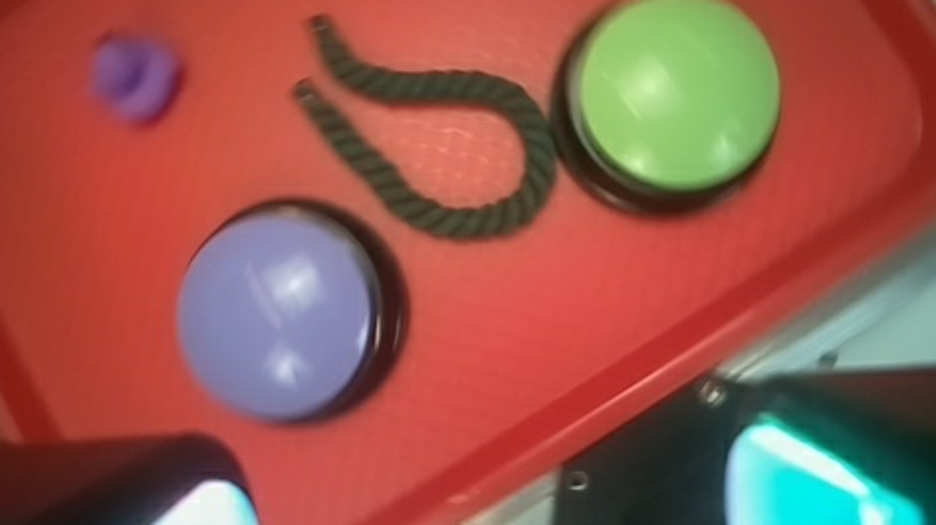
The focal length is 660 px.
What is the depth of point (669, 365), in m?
0.24
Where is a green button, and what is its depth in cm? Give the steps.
Position in the image: (677, 84)
Edges: (585, 42), (771, 135)
Apparent size = √((771 − 585)² + (135 − 42)²) = 208 px
Real size ≈ 7.4 cm
Distance = focal length × real size / apparent size = 660 × 7.4 / 208 = 23.5 cm
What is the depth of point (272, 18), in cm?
27.1
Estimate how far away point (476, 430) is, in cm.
25.8
